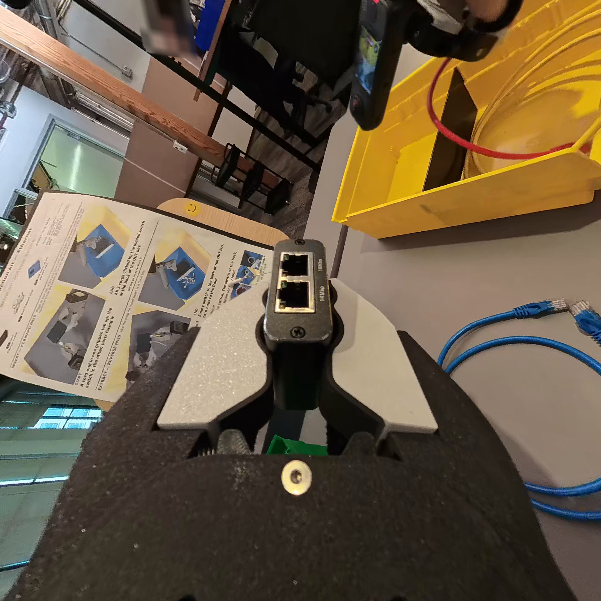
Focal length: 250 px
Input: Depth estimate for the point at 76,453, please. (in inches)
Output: I'd estimate 173.3 in.
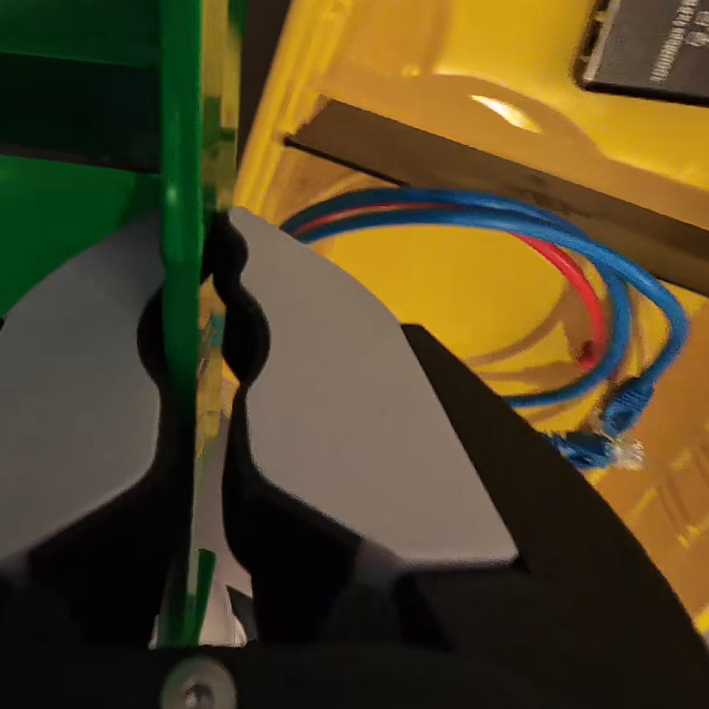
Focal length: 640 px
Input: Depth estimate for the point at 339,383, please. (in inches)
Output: I'd estimate 3.5 in.
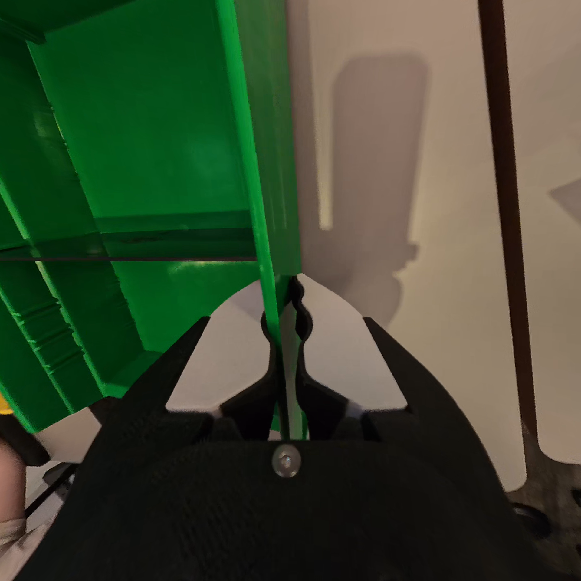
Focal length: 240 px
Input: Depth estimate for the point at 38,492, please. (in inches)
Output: I'd estimate 47.6 in.
